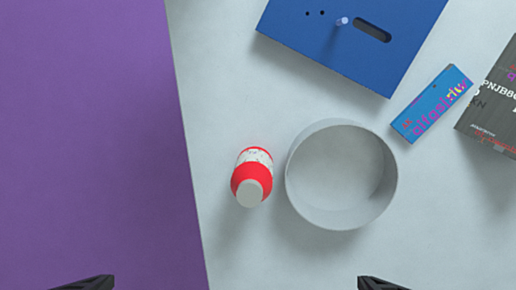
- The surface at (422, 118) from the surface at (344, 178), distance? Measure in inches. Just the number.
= 5.2
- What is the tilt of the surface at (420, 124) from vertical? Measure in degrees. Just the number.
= 90
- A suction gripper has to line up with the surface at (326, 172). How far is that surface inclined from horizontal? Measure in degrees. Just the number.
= 0
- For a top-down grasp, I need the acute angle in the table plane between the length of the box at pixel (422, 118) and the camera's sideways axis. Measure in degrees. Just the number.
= 49
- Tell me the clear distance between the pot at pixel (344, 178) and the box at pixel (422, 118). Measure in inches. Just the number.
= 0.9
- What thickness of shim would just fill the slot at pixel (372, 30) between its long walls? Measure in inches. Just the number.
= 0.5
